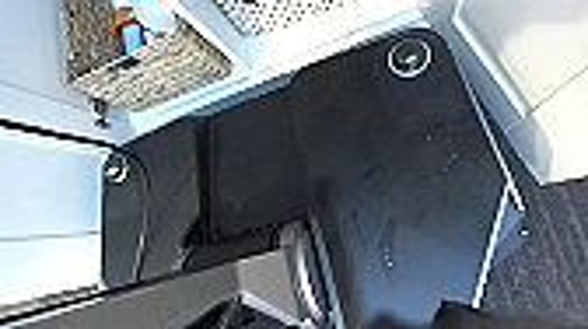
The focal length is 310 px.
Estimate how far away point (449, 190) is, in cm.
36.3
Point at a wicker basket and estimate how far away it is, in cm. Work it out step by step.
Pixel: (180, 64)
Edges: (68, 40), (209, 81)
Size in the image = √((209 − 68)² + (81 − 40)²) = 147 px
Actual size ≈ 33.1 cm
Depth = focal length × actual size ÷ size in the image = 310 × 33.1 ÷ 147 = 69.8 cm
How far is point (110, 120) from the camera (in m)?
0.77
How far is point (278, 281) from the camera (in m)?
0.29
